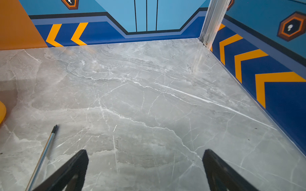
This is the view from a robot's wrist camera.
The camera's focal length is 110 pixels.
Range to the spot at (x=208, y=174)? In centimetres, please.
9.4 cm
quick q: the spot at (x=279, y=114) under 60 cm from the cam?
yep
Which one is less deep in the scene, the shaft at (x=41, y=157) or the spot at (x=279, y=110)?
the shaft at (x=41, y=157)
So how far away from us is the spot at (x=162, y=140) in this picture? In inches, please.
7.5 in
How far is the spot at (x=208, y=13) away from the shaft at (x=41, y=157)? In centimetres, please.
55.8 cm
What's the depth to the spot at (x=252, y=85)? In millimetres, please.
315 mm
